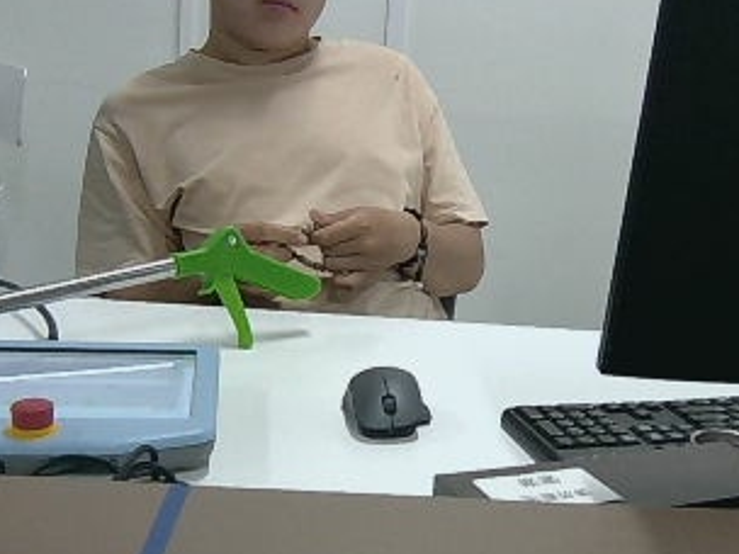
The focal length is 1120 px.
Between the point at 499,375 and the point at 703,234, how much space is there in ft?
1.452

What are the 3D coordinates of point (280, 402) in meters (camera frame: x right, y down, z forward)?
(-0.076, 0.109, 0.975)

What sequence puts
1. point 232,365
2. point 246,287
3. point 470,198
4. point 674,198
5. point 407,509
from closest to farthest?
point 407,509, point 674,198, point 232,365, point 246,287, point 470,198

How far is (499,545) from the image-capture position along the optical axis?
1.735ft

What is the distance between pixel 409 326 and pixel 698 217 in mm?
599

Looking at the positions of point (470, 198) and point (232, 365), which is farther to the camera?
point (470, 198)

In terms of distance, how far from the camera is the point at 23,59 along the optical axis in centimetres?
225.3

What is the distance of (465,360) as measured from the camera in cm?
112.7

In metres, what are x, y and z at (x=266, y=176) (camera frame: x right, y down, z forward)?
(-0.128, -0.125, 1.426)

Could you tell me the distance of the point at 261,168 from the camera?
1.427 meters

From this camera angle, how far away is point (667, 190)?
64.9cm

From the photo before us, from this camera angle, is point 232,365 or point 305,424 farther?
point 232,365

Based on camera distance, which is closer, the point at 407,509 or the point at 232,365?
the point at 407,509

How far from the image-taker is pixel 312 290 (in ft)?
3.819

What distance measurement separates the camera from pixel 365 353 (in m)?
1.122

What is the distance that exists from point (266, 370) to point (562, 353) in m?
0.322

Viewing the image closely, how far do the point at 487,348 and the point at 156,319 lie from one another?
34.3 cm

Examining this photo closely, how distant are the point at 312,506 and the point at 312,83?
99.2cm

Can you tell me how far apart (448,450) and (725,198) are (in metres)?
0.333

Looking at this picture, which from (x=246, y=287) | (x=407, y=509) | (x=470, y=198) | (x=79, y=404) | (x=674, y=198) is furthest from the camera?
(x=470, y=198)

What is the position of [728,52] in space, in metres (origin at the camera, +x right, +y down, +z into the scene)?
(0.204, -0.128, 0.632)

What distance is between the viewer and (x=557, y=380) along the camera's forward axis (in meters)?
1.086

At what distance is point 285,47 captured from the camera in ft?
4.783
